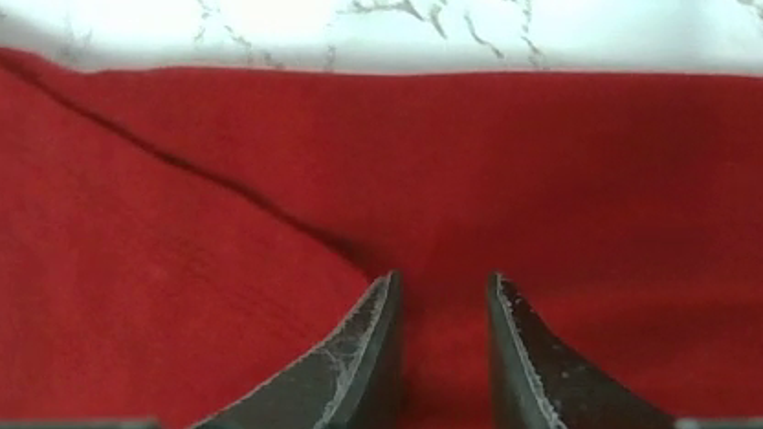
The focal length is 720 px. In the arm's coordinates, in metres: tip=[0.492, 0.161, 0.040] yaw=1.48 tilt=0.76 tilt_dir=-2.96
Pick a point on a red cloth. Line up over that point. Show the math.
Red cloth: pixel (114, 241)
Going straight down, the gripper lands at: (467, 269)
Gap right in the image ~ -0.098 m
Gap up in the image ~ 0.002 m
Image right, in the arm's axes = (cos(yaw), sin(yaw)) = (cos(1.48), sin(1.48)) = (0.091, 0.996)
Image up, in the arm's axes = (-sin(yaw), cos(yaw)) = (-0.996, 0.091)
Move = gap right * image right + gap up * image up = -0.098 * (0.091, 0.996) + 0.002 * (-0.996, 0.091) = (-0.011, -0.097) m
Target = tip + move = (0.492, 0.161) + (-0.011, -0.097) = (0.481, 0.064) m
Length of the move = sqrt((-0.011)**2 + (-0.097)**2) = 0.098 m
Already lined up (within 0.02 m)? 0.098 >= 0.02, so no
